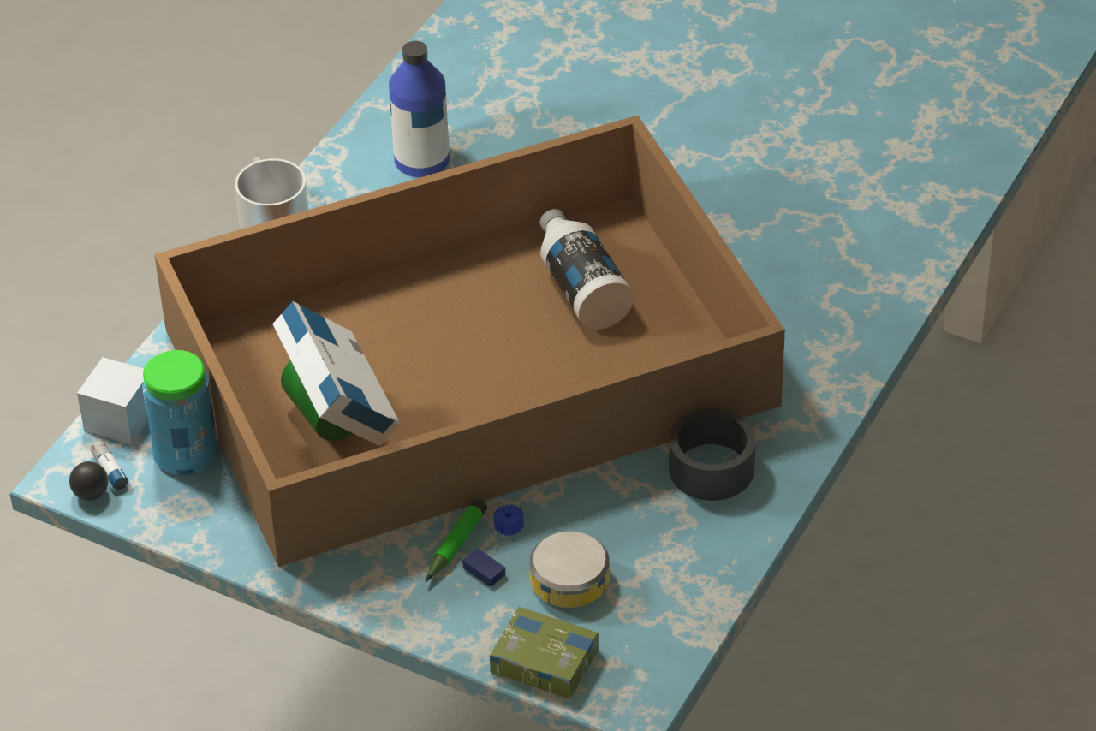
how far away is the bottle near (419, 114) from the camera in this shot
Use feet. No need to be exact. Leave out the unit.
12

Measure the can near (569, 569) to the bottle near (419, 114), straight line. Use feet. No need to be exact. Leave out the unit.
2

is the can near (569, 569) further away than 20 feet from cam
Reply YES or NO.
NO

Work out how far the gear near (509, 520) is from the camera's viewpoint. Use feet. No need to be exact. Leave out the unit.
11

